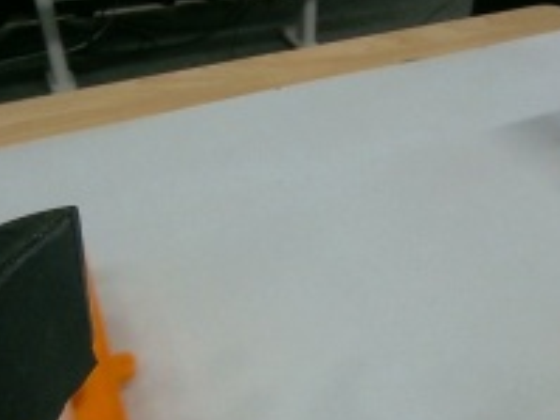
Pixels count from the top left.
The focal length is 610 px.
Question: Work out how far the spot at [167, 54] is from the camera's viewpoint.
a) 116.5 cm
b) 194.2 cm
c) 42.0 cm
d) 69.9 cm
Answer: b) 194.2 cm

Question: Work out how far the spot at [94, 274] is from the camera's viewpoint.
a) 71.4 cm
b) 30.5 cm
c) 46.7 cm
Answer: b) 30.5 cm

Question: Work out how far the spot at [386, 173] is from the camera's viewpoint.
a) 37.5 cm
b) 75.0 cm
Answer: a) 37.5 cm

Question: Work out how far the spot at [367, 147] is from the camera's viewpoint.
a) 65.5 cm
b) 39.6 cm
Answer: b) 39.6 cm

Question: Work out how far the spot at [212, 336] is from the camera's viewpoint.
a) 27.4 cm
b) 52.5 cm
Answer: a) 27.4 cm

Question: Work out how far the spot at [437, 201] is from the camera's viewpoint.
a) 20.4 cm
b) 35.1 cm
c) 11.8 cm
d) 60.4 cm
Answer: b) 35.1 cm

